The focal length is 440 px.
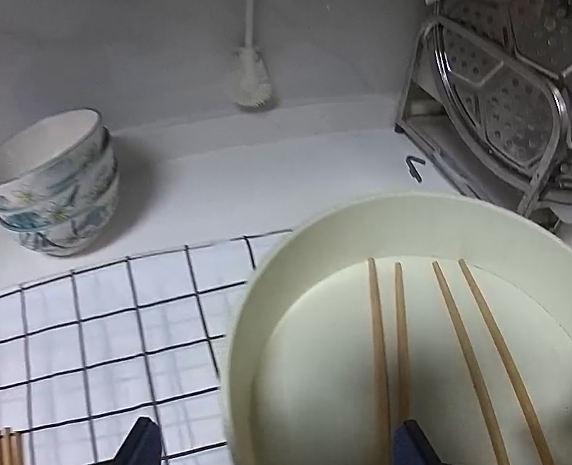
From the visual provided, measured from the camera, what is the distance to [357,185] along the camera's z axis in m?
0.448

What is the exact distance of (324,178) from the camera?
1.487 ft

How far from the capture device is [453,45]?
407 mm

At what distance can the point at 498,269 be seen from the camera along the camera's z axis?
327mm

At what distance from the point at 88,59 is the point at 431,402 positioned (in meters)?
0.412

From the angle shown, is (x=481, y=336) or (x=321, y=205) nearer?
(x=481, y=336)

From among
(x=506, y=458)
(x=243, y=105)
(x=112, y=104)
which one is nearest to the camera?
(x=506, y=458)

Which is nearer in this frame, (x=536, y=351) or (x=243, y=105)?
(x=536, y=351)

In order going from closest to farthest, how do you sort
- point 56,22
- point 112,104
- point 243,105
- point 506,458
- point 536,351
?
point 506,458, point 536,351, point 56,22, point 112,104, point 243,105

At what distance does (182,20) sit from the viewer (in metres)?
0.374

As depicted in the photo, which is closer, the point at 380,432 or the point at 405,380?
the point at 380,432

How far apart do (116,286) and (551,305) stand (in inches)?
13.81

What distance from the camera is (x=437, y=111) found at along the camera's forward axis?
1.720 ft

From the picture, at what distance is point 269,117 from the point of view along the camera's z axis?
18.63 inches

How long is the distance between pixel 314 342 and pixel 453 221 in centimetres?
14.4

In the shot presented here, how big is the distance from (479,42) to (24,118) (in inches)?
17.45

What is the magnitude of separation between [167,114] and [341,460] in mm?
369

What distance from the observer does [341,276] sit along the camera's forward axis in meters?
0.319

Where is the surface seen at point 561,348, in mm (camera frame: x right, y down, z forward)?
(220, 81, 283)

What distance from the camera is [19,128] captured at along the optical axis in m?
0.375

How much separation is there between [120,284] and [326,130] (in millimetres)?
305

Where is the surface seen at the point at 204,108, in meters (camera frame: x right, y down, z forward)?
(-0.085, -0.135, 0.446)

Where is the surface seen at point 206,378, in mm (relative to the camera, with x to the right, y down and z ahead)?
(-55, 99, 281)
